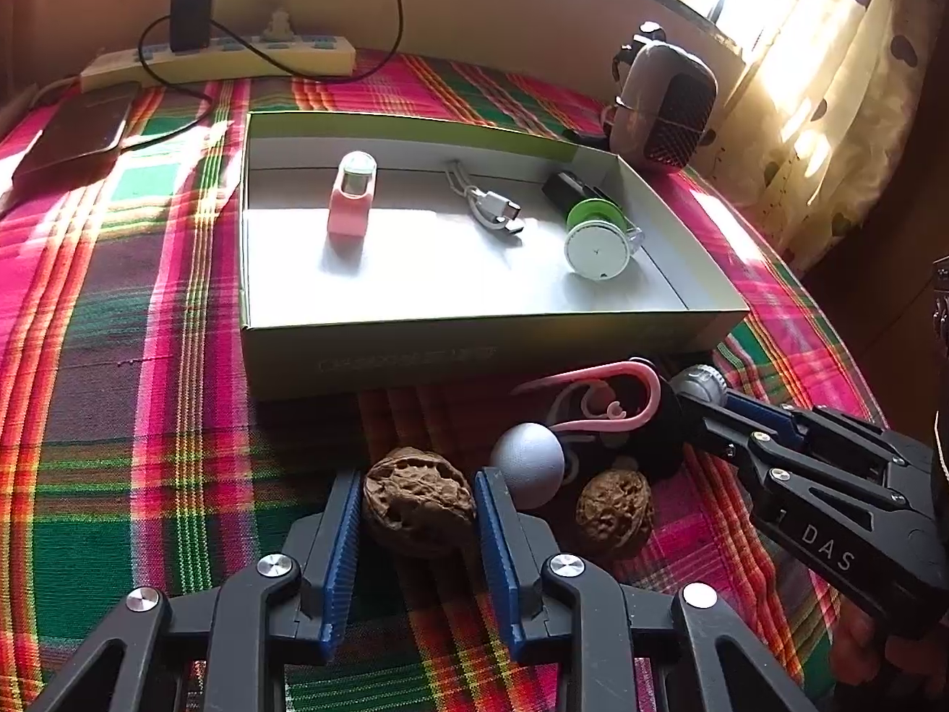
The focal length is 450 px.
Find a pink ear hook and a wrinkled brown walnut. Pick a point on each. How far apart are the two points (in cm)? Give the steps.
Pink ear hook: pixel (628, 367), depth: about 13.3 cm
Wrinkled brown walnut: pixel (415, 501), depth: about 10.4 cm
Gap in the image plane: about 7.6 cm
Depth gap = 13.3 - 10.4 = 2.9 cm
Straight-line distance = sqrt(gap in the image plane^2 + depth gap^2) = sqrt(7.6^2 + 2.9^2) = 8.1 cm
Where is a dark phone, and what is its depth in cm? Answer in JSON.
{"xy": [78, 145], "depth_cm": 18.7}
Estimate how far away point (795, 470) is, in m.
0.11
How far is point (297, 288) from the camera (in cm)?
16.9
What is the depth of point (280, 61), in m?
0.31
